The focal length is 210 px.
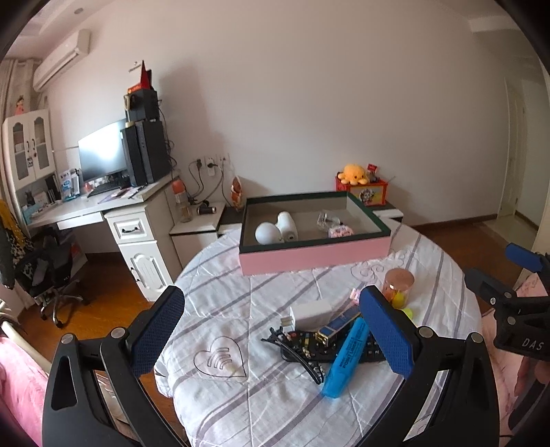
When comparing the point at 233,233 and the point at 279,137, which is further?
the point at 279,137

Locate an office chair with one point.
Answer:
[48, 268]

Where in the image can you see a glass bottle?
[327,220]

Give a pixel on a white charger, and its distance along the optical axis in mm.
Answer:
(311, 312), 238 mm

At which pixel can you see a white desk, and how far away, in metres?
[103,206], 0.875 metres

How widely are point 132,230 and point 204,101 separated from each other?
2.947ft

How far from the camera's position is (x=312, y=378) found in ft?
0.596

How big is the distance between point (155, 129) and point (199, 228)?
0.665 meters

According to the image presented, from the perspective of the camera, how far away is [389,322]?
0.237 ft

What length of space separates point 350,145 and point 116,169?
5.379 feet

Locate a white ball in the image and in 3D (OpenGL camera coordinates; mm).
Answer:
(268, 233), at (-2, -12, -369)

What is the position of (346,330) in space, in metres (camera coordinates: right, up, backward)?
(0.093, -0.126, -0.222)

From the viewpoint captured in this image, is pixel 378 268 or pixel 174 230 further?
pixel 174 230

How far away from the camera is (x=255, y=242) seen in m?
0.415

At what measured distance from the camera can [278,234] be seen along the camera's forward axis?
14.67 inches

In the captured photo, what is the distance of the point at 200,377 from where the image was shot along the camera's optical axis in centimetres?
19.2

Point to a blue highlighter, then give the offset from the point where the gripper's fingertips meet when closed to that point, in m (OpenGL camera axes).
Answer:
(347, 358), offset (0.083, -0.106, -0.053)

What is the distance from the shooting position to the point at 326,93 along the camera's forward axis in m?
1.162

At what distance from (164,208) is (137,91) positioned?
0.727 metres

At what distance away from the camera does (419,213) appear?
1.587 meters

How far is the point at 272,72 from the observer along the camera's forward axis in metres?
1.092

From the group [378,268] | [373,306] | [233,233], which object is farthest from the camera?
[233,233]

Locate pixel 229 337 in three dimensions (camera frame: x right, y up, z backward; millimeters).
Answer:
(-52, -144, -243)
